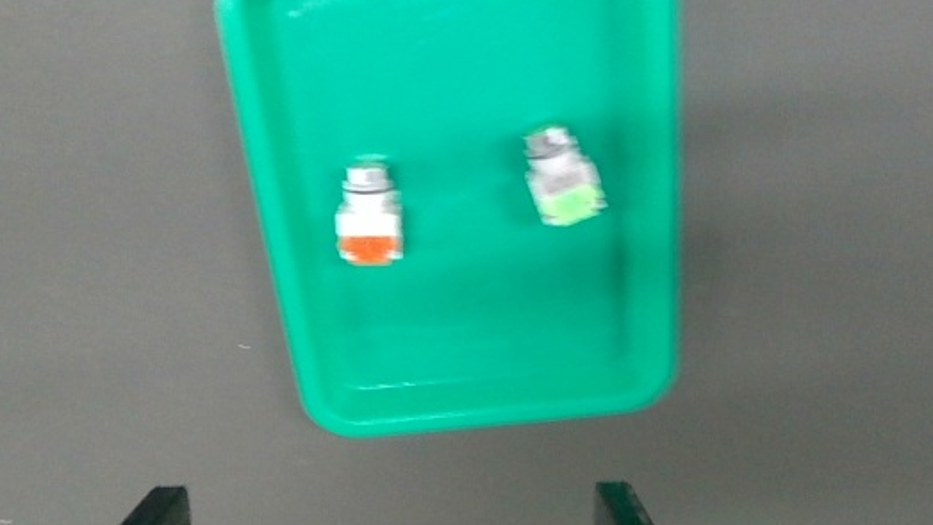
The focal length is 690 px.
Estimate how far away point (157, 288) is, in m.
0.498
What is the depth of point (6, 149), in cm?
46.2
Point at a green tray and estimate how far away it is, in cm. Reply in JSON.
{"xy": [411, 45], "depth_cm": 43.4}
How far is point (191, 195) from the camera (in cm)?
47.2
